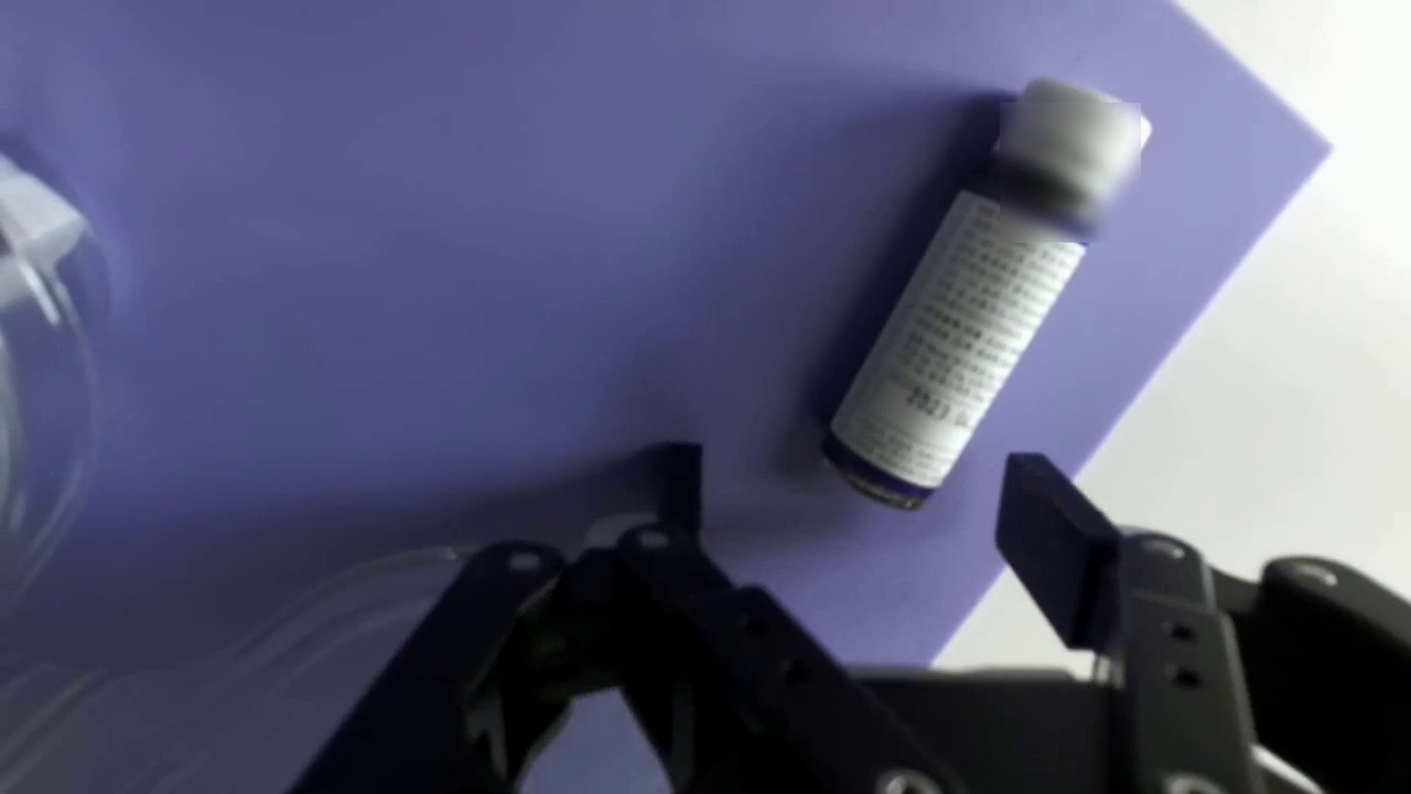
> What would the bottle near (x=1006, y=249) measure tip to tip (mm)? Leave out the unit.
82
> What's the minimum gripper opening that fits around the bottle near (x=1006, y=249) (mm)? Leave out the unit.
24
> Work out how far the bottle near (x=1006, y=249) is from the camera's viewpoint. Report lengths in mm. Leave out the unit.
144
